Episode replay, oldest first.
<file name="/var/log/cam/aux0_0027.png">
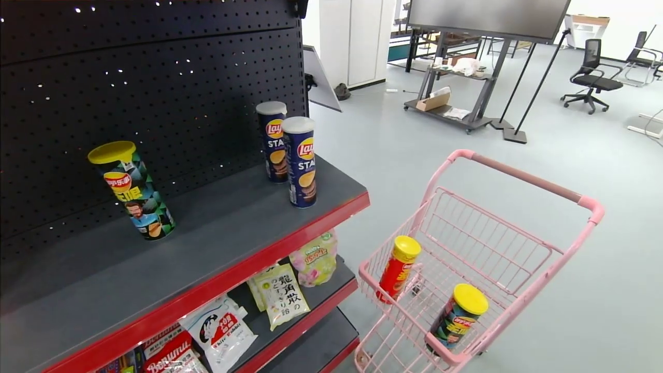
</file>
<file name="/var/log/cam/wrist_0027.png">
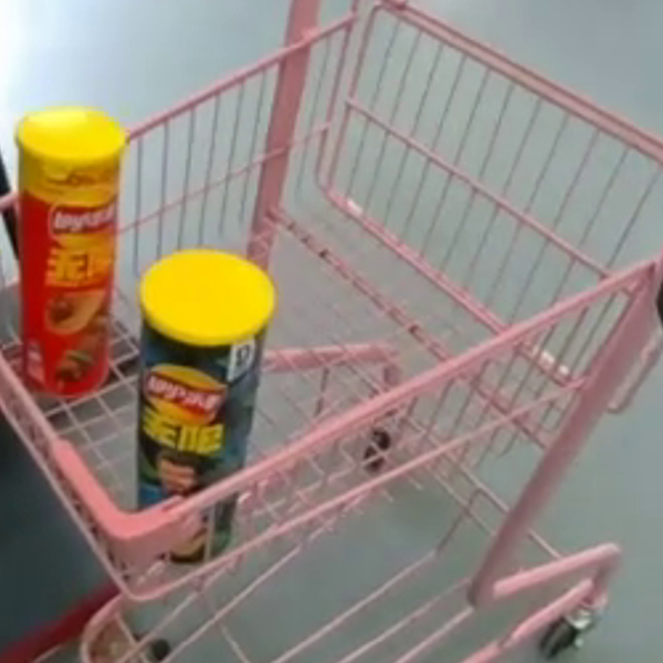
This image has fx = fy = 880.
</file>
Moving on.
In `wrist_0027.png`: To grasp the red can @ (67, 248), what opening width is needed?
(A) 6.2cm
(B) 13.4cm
A
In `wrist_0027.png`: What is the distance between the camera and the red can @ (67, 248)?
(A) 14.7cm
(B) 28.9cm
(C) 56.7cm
C
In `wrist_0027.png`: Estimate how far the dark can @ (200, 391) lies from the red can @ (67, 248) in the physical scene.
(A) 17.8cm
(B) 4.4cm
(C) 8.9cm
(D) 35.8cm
A
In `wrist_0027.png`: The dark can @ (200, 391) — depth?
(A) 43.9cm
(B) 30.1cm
A
